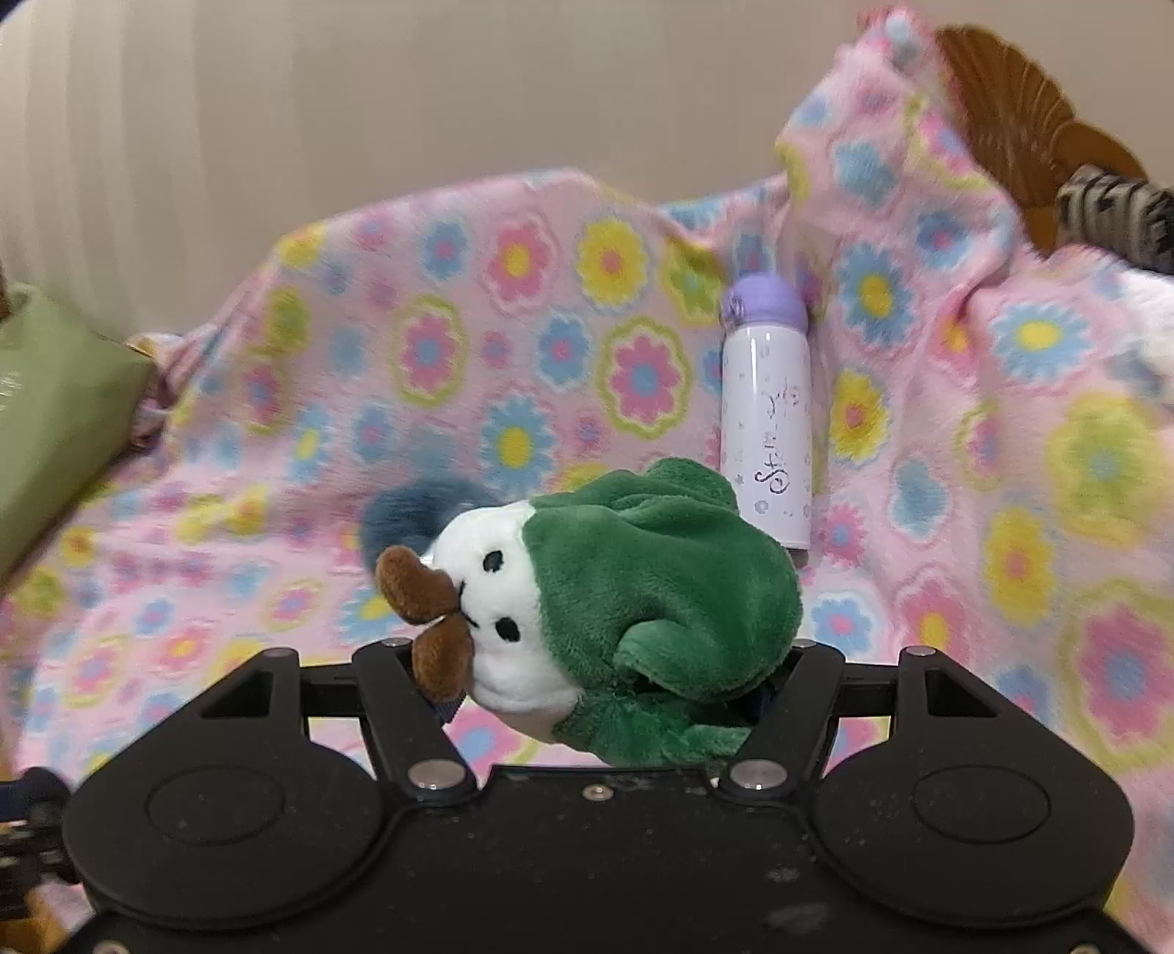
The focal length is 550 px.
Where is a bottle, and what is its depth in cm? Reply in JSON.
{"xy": [764, 316], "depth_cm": 34.6}
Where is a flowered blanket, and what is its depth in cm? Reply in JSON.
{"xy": [523, 332], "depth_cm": 38.2}
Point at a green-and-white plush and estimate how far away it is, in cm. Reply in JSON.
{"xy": [609, 614], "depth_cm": 8.9}
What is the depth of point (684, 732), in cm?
8.3
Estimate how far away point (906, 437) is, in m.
0.300
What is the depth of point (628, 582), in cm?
9.0
